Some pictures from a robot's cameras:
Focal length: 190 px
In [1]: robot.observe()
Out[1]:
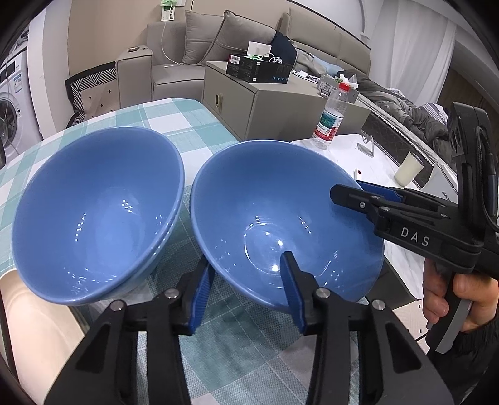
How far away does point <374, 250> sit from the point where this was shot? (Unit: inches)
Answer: 5.4
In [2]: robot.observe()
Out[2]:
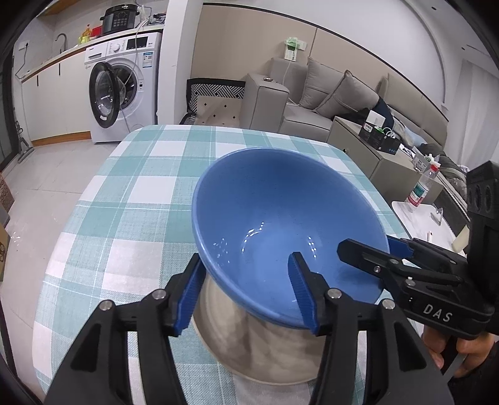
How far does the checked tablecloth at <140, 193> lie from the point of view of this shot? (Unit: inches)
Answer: 11.2
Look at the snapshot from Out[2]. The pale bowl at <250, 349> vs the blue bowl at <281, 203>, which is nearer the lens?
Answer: pale bowl
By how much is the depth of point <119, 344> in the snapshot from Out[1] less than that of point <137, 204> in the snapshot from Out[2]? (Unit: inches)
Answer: 8.9
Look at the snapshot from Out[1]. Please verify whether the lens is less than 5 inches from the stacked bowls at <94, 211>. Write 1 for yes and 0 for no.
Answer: 0
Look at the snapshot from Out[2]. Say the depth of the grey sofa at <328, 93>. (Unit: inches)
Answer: 49.9
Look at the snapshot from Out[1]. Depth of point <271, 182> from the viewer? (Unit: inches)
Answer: 8.2
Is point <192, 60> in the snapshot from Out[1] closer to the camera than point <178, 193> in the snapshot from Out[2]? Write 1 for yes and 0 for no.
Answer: 0
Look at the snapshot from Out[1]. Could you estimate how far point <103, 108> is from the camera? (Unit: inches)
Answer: 44.9
